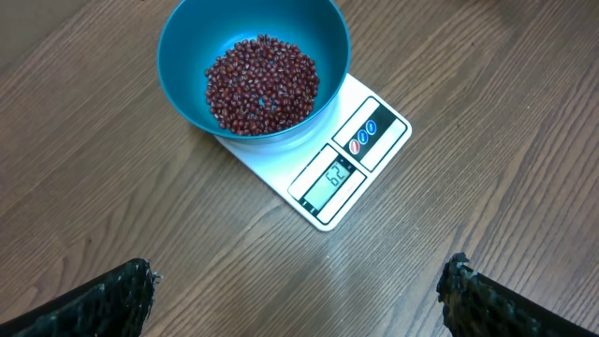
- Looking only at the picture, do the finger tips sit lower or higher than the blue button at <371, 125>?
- The finger tips are lower in the picture.
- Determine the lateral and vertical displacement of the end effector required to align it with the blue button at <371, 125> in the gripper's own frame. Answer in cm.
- It's 7.5 cm right and 3.0 cm down in the gripper's frame.
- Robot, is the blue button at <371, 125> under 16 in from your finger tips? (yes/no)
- yes
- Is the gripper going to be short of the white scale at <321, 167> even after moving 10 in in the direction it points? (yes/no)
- no
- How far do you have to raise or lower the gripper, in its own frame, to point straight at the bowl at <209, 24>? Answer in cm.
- The gripper's vertical error to the bowl at <209, 24>, expressed in its own frame, is 6.9 cm up.
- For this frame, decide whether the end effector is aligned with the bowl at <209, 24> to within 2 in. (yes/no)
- no
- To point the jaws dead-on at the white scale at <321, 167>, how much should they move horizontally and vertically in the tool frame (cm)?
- It's 2.1 cm right and 6.5 cm down.
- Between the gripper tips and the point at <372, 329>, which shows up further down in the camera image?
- The point at <372, 329> is further down in the camera image.
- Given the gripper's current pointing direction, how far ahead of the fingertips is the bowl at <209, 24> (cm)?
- The bowl at <209, 24>: 26.4 cm.
